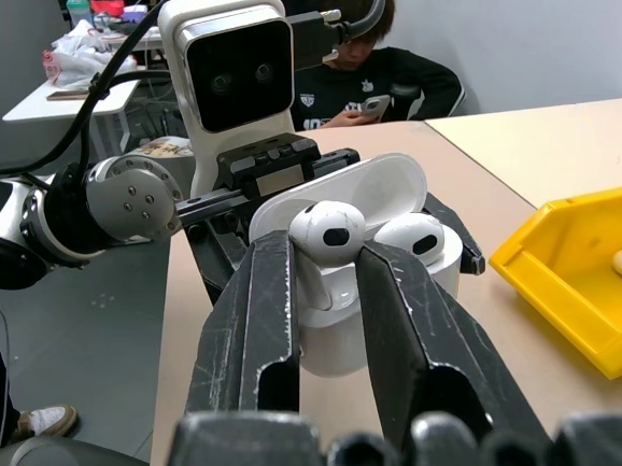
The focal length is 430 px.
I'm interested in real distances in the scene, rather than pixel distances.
Query: Report the point-to-point distance between the point at (532, 314) and the point at (214, 250). Roughly is fine.
Result: 11 inches
Query: Report the point-to-point distance between the point at (119, 160) and the case seen at (387, 182). Roughly is fine.
Result: 8 inches
Query: Report the point-to-point distance between the point at (85, 151) and the point at (606, 363). Roughly is fine.
Result: 13 inches
Query: Report the point-to-point distance between the point at (432, 147) and the point at (481, 308). Roughly is fine.
Result: 13 inches
Query: Is the point at (432, 147) at a shallower depth than the case seen at (387, 182)? (Y/N)
Result: N
Query: Could you estimate how far the point at (214, 250) is from the camera? Roughly is fine.
Result: 6 inches
